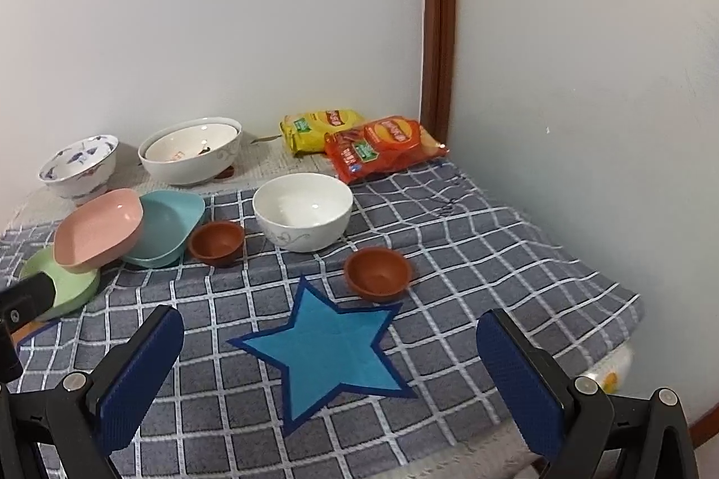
[request] 8.3 cm: is the white bowl wider than that?
[reply] yes
[request] i need the depth for the white bowl
I need it in cm.
[reply] 46.1 cm
[request] Looking at this photo, what's the depth of the blue star, in cm?
[reply] 30.9 cm
